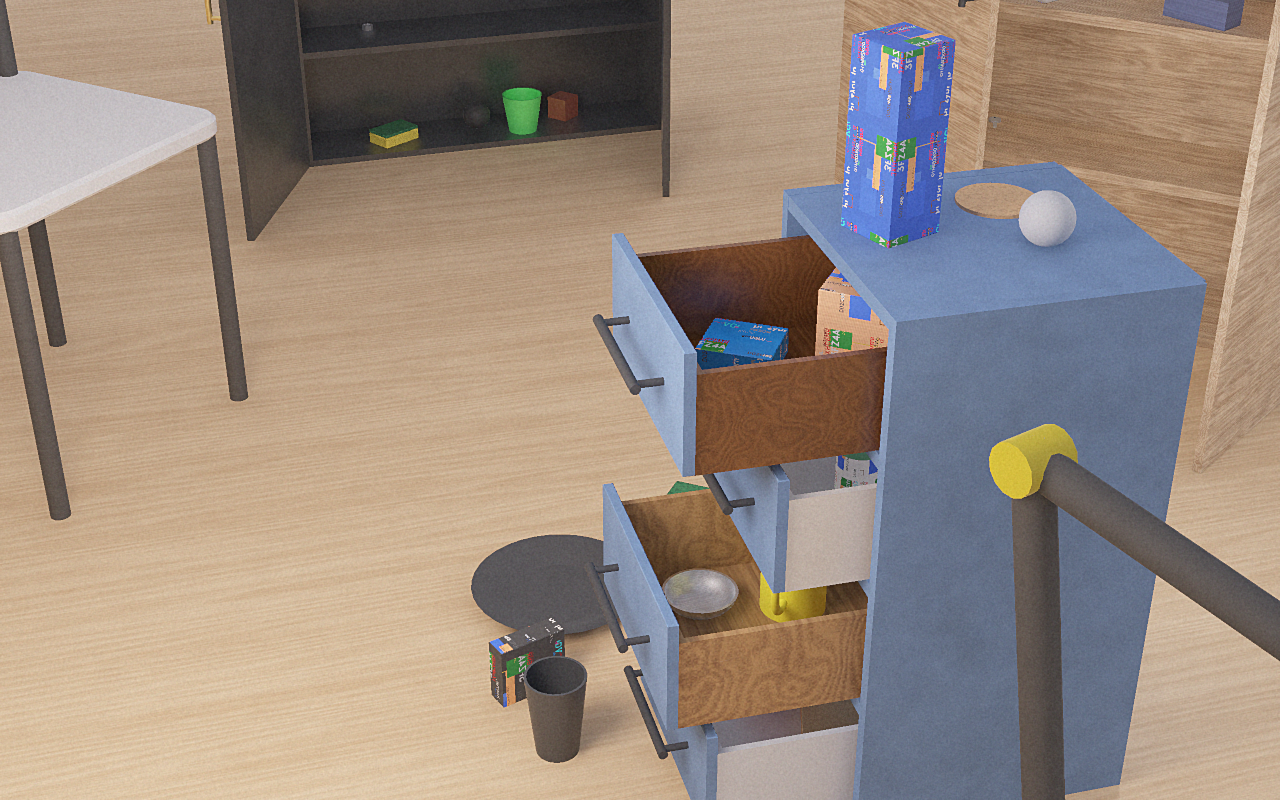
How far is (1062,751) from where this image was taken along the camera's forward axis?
1.650 m

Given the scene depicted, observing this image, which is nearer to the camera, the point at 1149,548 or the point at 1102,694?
the point at 1149,548

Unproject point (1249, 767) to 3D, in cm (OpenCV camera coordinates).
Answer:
(69.0, 41.6, 199.6)

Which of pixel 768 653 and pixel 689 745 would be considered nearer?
pixel 768 653

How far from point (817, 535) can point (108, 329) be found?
163.3 cm

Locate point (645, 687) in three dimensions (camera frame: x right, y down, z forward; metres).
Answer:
(0.007, 0.340, 2.085)

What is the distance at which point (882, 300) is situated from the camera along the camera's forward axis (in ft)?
5.372

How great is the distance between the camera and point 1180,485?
251.6 centimetres

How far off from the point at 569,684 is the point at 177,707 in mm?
475

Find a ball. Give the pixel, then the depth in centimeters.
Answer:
[1047, 218], 170.6 centimeters

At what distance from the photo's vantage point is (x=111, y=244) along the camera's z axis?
127.58 inches

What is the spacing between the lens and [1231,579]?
1439mm

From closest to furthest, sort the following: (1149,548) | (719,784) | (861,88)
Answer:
1. (1149,548)
2. (861,88)
3. (719,784)

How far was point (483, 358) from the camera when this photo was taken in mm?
2852

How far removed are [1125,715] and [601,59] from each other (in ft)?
7.413

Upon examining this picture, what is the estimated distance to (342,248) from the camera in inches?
126.94

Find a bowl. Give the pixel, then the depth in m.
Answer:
[700,593], 1.993 m

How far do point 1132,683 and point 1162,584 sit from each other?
0.438m

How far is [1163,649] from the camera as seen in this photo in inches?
86.03
